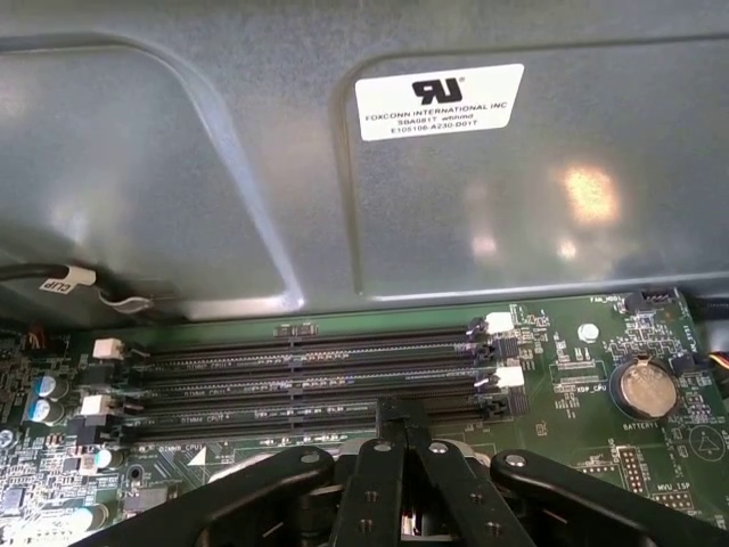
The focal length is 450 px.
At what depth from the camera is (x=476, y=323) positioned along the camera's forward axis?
0.555ft

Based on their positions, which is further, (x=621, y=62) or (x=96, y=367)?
(x=96, y=367)

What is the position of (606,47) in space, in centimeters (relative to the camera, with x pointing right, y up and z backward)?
(4.1, 3.9, -7.5)

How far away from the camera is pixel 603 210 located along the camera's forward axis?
12.7 centimetres

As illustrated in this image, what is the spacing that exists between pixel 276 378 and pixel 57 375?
0.291 feet

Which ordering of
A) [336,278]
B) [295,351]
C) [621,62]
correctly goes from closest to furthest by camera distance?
1. [621,62]
2. [336,278]
3. [295,351]

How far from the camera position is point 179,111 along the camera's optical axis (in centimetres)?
8.5

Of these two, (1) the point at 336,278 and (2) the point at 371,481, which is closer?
(2) the point at 371,481

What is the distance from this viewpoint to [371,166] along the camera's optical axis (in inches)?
3.98

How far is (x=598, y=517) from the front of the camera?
85mm

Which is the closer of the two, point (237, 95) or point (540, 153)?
point (237, 95)

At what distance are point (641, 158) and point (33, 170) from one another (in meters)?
0.140

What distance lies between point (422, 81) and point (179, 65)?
4.1 centimetres

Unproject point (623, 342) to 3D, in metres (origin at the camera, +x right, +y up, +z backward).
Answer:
(0.103, -0.025, -0.178)

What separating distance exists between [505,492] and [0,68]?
5.02 inches

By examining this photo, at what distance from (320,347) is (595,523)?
0.373 ft

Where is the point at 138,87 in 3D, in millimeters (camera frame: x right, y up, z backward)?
(-40, 34, -79)

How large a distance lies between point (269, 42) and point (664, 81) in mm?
72

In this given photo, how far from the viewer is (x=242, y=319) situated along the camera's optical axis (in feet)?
0.606

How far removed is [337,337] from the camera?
18.0cm

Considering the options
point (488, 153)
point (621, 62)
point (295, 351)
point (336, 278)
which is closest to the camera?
point (621, 62)

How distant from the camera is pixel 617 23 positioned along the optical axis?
7.1cm

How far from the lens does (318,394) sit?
6.77 inches
